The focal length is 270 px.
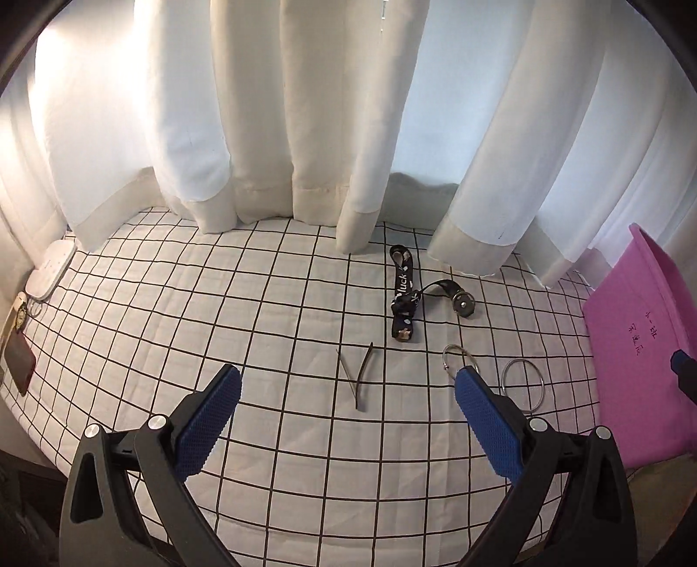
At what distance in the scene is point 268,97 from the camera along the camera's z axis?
0.707 ft

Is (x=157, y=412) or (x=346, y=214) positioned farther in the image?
(x=346, y=214)

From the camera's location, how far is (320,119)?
241 mm

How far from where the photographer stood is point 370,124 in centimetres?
21.0

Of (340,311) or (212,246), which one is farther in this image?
(212,246)

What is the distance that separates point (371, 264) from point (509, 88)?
267 mm

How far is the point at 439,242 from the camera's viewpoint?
0.332 m

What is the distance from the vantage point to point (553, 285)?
355 mm

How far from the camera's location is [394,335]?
0.898ft

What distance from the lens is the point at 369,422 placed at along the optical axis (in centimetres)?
22.7

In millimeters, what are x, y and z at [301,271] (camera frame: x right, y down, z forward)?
(-58, -24, 322)

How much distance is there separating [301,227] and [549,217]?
37.8 cm

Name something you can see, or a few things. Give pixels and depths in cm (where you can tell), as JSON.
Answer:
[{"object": "larger metal ring", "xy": [503, 384]}, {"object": "thin V-shaped hair clip", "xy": [357, 395], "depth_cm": 24.3}, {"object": "pink bin", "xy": [632, 349]}, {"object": "black-and-white checked cloth", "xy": [262, 305], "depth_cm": 28.9}, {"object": "metal clasp", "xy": [463, 304], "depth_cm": 30.7}, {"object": "brown case", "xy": [20, 358]}]

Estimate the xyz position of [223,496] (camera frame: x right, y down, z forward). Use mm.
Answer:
(-112, 182, 166)

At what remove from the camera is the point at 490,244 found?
0.292m

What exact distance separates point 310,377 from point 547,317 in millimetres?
350

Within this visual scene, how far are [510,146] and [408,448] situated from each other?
0.303 m

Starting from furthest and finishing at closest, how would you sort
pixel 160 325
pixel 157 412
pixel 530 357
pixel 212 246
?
pixel 212 246
pixel 530 357
pixel 160 325
pixel 157 412
